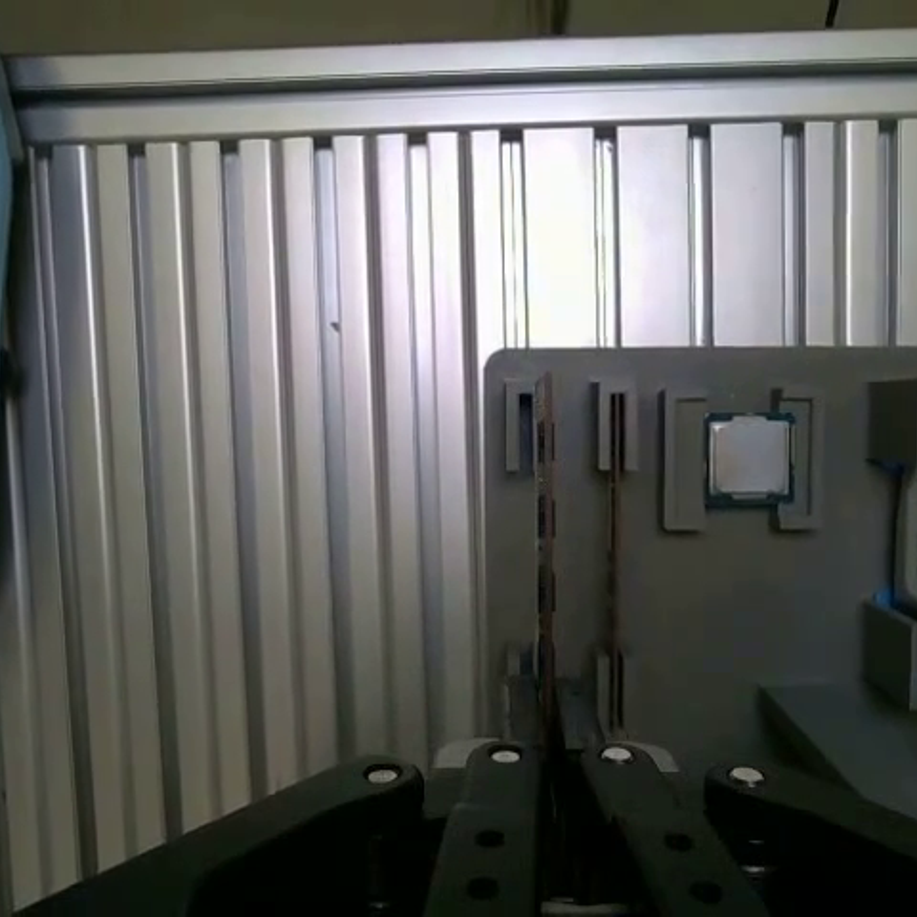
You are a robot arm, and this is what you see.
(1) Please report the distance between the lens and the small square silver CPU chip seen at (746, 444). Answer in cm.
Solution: Roughly 30.2 cm from the viewpoint.
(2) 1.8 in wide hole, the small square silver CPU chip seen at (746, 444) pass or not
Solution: Yes.
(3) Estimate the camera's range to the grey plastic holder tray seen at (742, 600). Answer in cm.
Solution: 31.8 cm, roughly.
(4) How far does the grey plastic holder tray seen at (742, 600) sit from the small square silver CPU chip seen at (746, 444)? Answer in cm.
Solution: It's about 6.8 cm.
